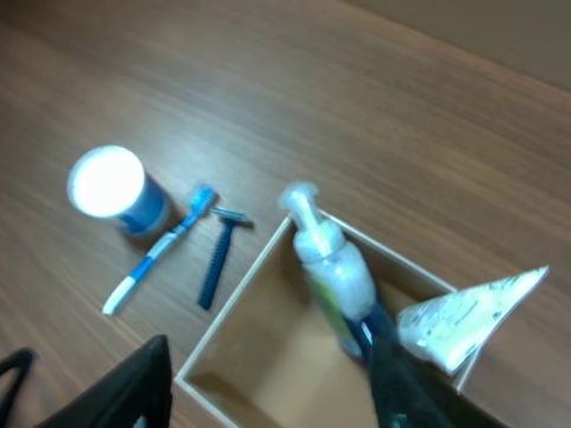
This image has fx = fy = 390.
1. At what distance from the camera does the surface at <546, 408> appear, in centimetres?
36.4 centimetres
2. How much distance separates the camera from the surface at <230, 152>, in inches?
19.2 inches
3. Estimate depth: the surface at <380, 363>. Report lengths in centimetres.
8.8 centimetres
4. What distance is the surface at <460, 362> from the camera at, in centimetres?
23.1 centimetres
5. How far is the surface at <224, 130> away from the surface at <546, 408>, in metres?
0.458 metres
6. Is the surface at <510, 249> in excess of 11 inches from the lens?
Yes
